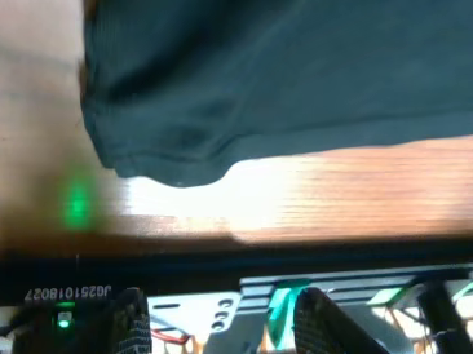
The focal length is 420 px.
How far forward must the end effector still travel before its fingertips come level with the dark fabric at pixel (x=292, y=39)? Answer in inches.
Approx. 3.1 inches.

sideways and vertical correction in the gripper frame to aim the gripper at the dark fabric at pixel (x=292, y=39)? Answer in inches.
Move 1.0 inches right and 1.8 inches up.

